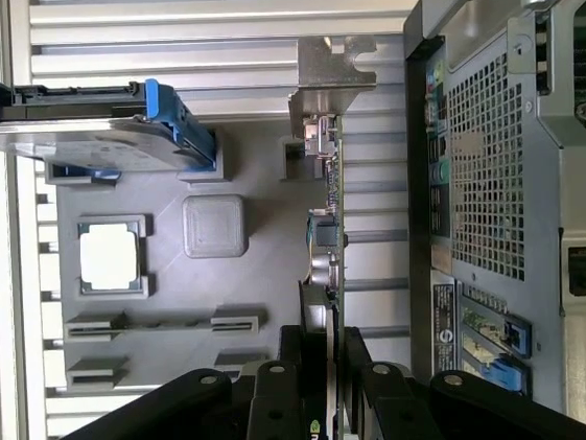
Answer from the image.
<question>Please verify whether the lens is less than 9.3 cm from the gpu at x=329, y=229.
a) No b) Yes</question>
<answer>a</answer>
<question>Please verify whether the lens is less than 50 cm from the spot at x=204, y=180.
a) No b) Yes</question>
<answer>b</answer>
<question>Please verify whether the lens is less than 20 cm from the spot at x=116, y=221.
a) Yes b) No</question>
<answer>b</answer>
